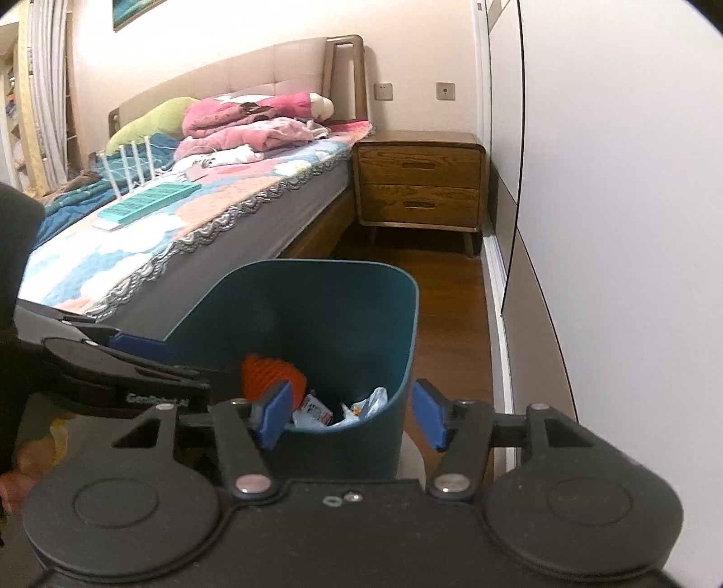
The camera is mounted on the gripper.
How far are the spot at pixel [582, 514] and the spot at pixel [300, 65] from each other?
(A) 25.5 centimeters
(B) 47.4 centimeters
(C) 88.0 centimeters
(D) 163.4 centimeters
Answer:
(D)
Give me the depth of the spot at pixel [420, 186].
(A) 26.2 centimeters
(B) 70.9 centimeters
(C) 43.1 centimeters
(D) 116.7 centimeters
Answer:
(D)
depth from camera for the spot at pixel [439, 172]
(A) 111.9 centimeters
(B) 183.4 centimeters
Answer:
(A)
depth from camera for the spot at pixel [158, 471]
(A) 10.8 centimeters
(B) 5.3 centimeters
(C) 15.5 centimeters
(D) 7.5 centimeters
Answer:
(B)
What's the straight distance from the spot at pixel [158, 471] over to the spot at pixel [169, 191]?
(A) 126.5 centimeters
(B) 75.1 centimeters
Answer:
(B)
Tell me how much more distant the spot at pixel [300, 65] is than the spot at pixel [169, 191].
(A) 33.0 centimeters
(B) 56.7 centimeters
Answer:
(B)
